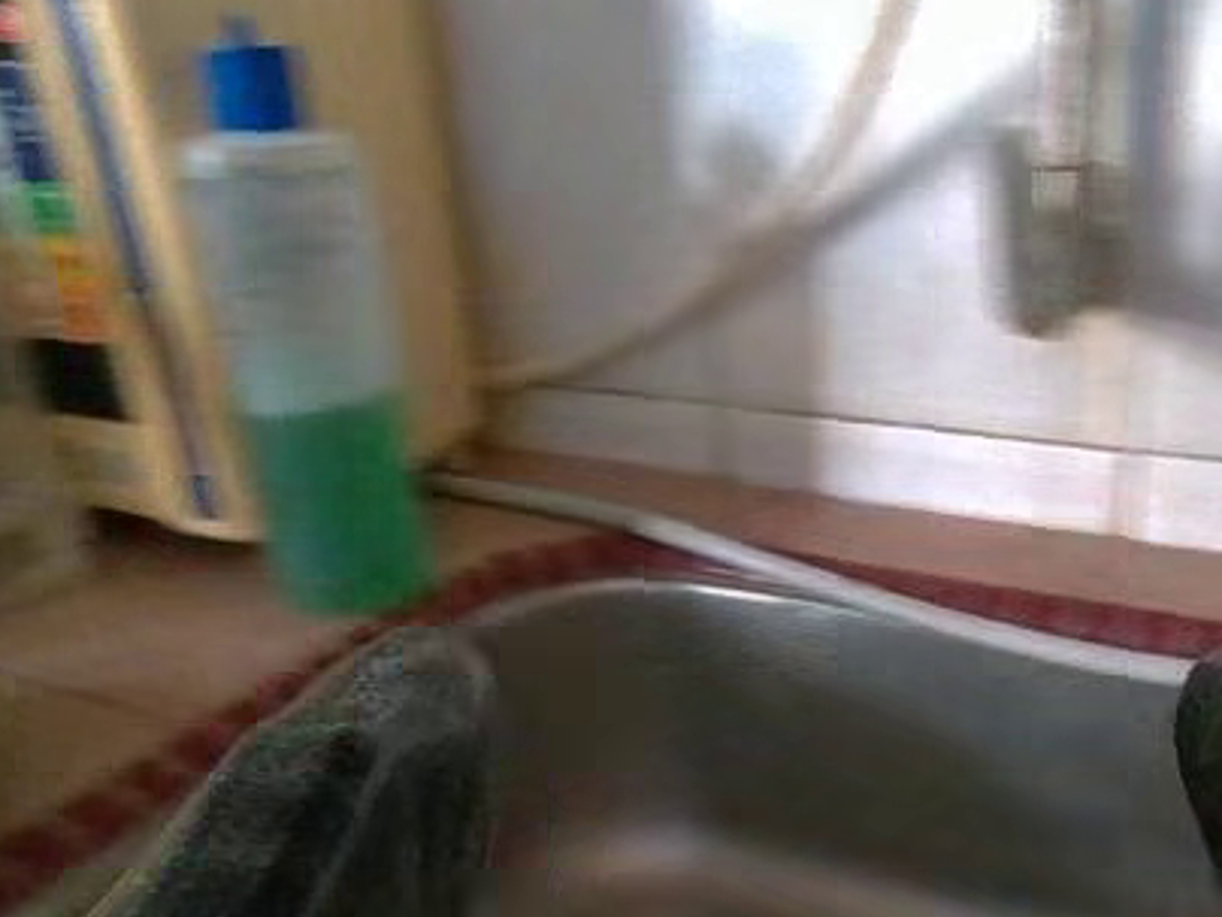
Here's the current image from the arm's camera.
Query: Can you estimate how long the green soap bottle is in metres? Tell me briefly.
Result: Roughly 0.203 metres.
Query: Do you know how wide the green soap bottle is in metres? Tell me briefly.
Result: Something like 0.055 metres.
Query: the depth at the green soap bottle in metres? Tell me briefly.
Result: I'd estimate 0.394 metres.
